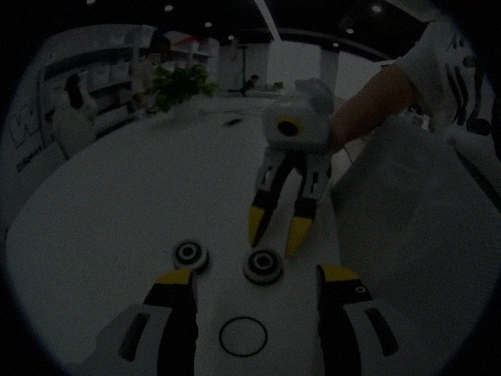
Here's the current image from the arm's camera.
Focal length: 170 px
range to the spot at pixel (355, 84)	318.4 cm
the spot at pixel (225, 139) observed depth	48.2 cm
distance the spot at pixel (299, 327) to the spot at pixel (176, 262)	14.2 cm
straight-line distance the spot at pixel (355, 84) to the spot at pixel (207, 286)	512.5 cm
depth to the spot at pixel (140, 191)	26.9 cm
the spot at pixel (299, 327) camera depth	11.6 cm
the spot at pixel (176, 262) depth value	15.1 cm
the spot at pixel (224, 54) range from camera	337.2 cm
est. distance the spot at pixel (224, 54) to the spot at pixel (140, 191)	491.8 cm
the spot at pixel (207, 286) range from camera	15.0 cm
